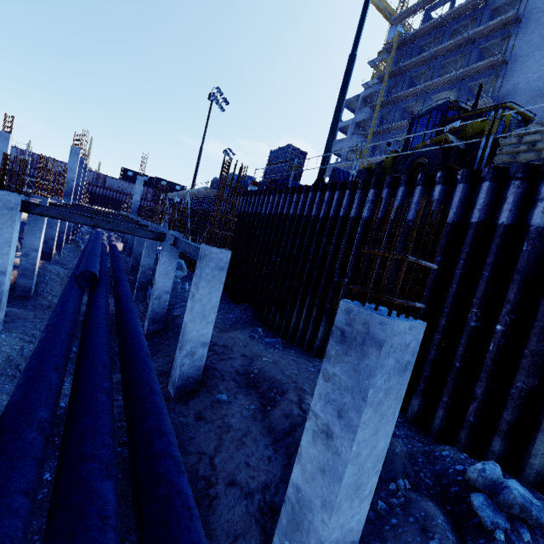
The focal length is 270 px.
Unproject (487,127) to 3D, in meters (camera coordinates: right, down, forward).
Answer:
(4.99, -3.36, 6.30)

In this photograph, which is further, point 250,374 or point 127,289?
point 127,289

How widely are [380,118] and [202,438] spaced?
45499mm

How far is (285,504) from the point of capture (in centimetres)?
306

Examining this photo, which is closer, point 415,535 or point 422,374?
point 415,535

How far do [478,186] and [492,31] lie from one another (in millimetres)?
36597

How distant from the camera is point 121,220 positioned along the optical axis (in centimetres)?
1441

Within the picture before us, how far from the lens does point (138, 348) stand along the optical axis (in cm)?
662

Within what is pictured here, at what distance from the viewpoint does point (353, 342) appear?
267 cm

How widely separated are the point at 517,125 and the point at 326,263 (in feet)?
23.4

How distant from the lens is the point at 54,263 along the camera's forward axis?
55.7 ft

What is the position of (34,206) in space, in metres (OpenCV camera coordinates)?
(-7.64, -2.12, 8.75)

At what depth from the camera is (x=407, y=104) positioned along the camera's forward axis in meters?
35.8

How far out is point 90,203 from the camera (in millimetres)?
45656

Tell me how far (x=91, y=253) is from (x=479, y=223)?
1545cm

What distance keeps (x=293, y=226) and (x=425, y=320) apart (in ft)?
21.1

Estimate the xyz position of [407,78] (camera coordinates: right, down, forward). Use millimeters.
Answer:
(18131, -25860, 36375)

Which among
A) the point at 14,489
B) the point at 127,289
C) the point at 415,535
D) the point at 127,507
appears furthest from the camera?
the point at 127,289

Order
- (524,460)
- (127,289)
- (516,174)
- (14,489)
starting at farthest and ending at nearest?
(127,289)
(516,174)
(524,460)
(14,489)

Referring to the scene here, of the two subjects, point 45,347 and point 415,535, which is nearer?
point 415,535

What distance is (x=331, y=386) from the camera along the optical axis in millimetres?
2793

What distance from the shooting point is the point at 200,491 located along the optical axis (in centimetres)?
454

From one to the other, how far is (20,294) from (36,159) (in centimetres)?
4382
